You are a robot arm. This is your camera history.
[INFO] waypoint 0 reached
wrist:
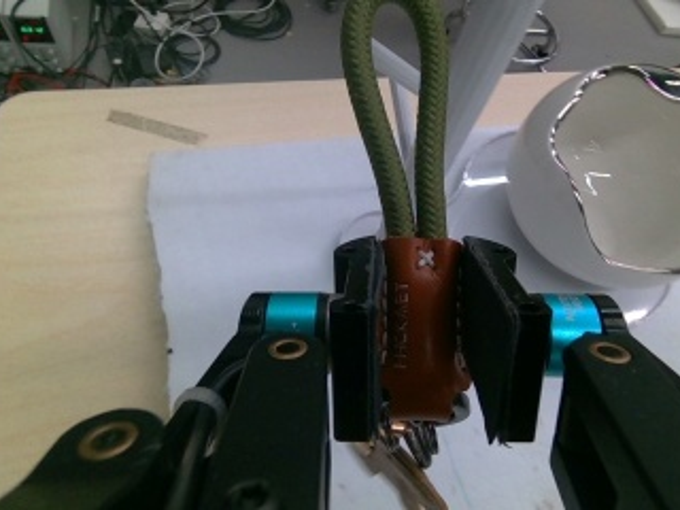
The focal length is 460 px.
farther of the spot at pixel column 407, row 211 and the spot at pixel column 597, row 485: the spot at pixel column 407, row 211
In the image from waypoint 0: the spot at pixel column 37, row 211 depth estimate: 0.300 meters
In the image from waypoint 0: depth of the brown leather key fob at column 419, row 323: 0.097 meters
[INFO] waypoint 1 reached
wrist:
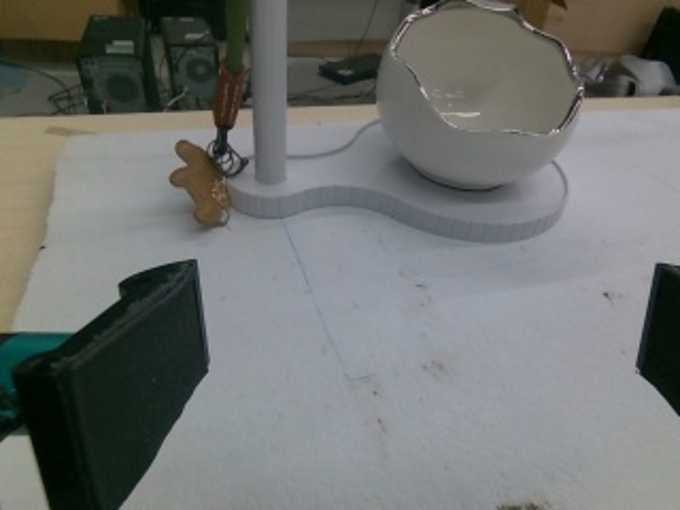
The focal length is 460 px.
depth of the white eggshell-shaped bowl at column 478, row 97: 0.356 meters
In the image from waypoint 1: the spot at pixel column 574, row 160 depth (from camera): 0.402 meters
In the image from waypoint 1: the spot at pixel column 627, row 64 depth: 2.077 meters
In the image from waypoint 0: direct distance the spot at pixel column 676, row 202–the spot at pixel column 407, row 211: 0.274 meters
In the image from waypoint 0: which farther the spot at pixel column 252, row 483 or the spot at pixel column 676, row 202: the spot at pixel column 676, row 202
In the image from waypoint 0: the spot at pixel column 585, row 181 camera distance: 0.305 meters
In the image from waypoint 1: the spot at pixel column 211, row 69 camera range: 1.582 meters
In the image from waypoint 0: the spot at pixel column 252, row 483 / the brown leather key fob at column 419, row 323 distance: 0.056 meters
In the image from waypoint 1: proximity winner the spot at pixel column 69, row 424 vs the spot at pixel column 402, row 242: the spot at pixel column 69, row 424
